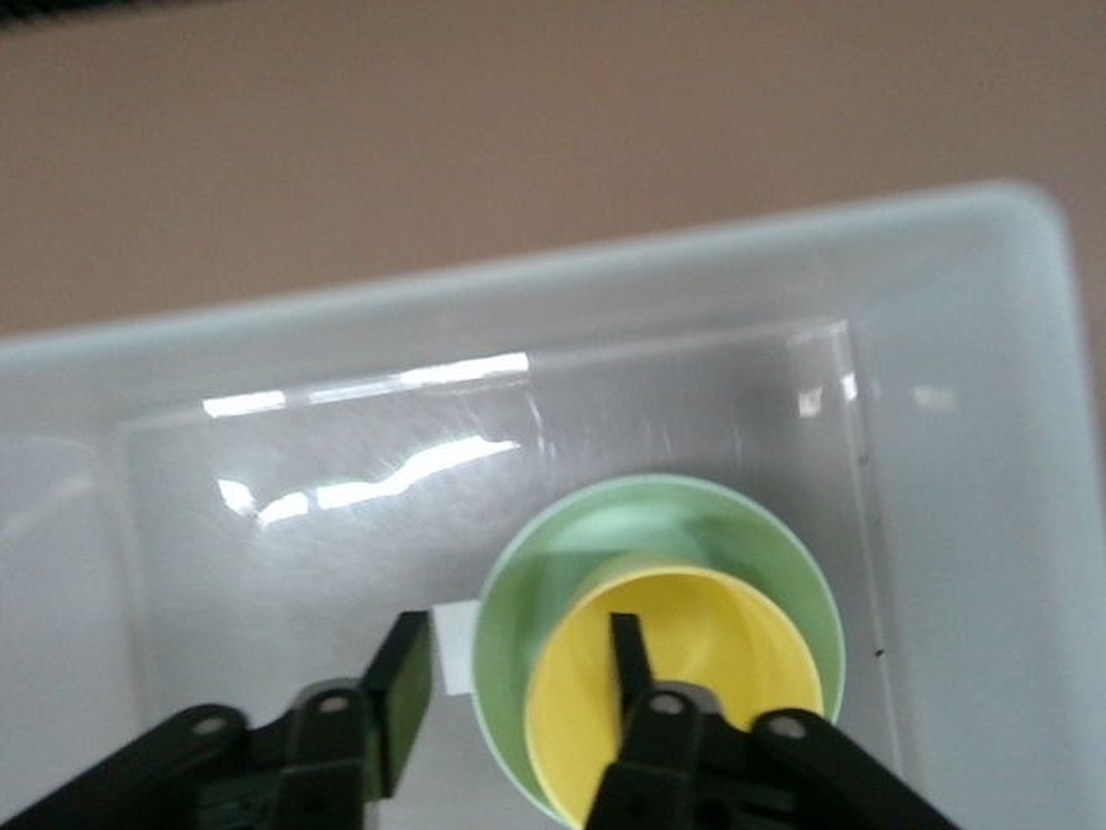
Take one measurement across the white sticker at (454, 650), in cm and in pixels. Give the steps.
Real span ≈ 3.7 cm
Opposite edges: (454, 602), (454, 695)
Apparent span = 695 − 602 = 93 px
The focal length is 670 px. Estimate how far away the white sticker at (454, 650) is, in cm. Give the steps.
Distance = focal length × real span / apparent span = 670 × 3.7 / 93 = 26.7 cm
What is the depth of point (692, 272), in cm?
17.9
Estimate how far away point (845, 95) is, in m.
0.264
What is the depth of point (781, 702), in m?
0.199
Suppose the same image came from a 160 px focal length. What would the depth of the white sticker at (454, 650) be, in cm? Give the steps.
Distance = focal length × real span / apparent span = 160 × 3.7 / 93 = 6.4 cm
